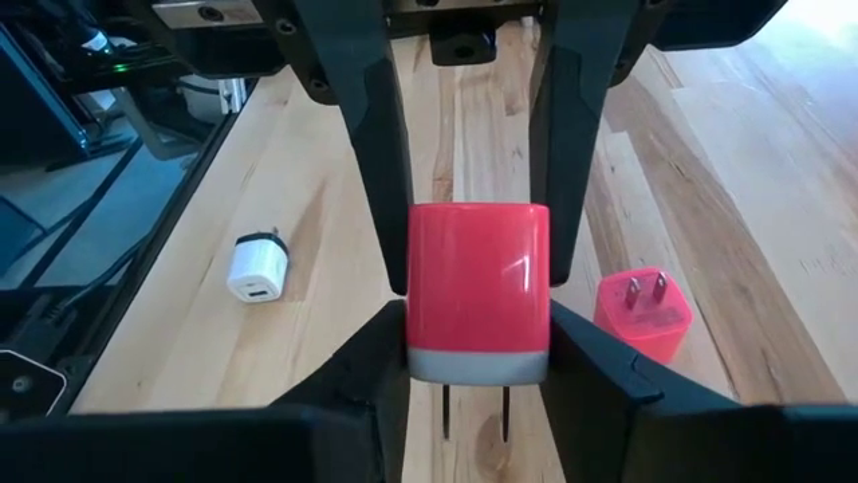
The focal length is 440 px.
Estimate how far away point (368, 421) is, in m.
0.06
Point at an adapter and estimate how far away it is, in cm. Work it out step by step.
Location: (260, 254)
Edges: (251, 302), (266, 232)
Span in the image = √((266 − 251)² + (302 − 232)²) = 72 px
True span ≈ 4.5 cm
Depth = focal length × true span / span in the image = 440 × 4.5 / 72 = 27.5 cm
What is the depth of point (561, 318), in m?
0.09
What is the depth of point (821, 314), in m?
0.21
